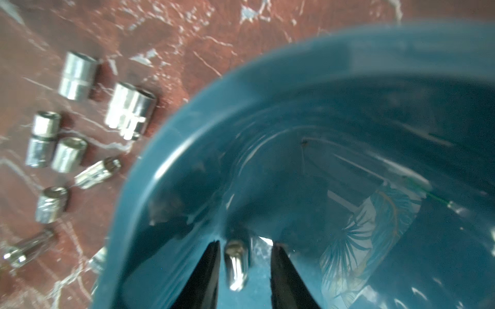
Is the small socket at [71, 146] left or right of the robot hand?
left
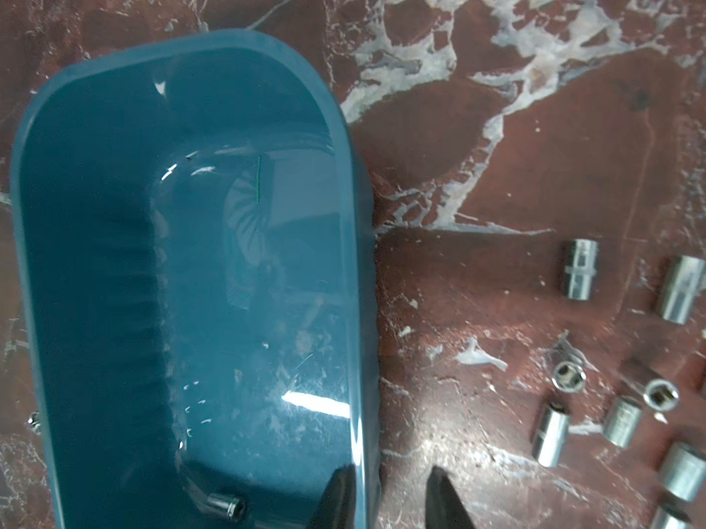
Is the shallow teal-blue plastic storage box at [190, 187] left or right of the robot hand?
left
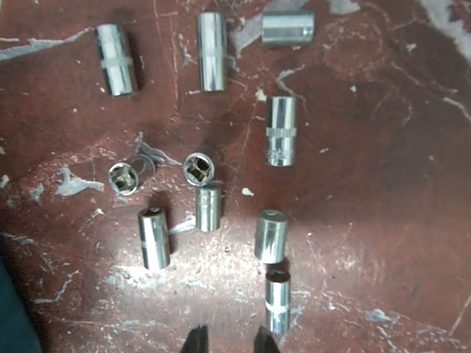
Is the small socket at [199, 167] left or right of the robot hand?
left
